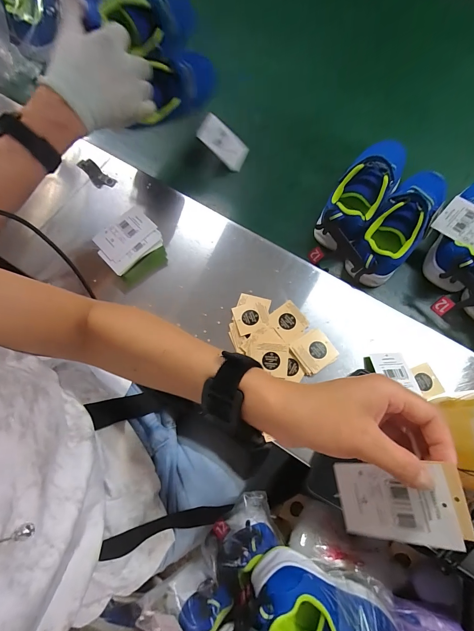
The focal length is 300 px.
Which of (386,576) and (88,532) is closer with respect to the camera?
(88,532)

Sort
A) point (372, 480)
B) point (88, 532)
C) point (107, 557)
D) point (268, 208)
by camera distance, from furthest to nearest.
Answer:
point (268, 208) > point (107, 557) > point (88, 532) > point (372, 480)

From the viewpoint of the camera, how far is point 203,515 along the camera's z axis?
0.381 m

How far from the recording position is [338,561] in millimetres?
384

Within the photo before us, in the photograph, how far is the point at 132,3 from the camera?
0.411m

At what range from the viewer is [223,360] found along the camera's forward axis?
23.1cm

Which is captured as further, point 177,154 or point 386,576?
point 177,154

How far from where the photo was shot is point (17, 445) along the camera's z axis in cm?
19.8

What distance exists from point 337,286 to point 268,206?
0.197 meters

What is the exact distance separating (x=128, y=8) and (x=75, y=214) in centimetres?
27.5

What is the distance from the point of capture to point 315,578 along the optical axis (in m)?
0.317

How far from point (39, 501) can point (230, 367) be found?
0.551ft

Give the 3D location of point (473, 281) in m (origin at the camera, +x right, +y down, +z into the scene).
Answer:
(0.306, -0.042, 0.379)

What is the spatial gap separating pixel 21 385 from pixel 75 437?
10.6cm

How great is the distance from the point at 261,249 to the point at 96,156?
325 mm

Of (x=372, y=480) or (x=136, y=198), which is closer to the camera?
(x=372, y=480)

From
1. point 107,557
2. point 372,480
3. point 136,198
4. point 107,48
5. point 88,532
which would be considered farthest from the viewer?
point 136,198

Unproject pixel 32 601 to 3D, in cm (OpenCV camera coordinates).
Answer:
(-12.4, 17.4, 17.0)

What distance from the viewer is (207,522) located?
0.390 m

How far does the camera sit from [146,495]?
1.141 ft

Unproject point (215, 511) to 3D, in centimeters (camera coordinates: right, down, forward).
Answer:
(-2.9, 27.1, 38.9)

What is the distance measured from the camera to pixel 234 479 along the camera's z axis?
1.372 feet

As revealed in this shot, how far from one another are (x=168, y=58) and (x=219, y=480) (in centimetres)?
61.0
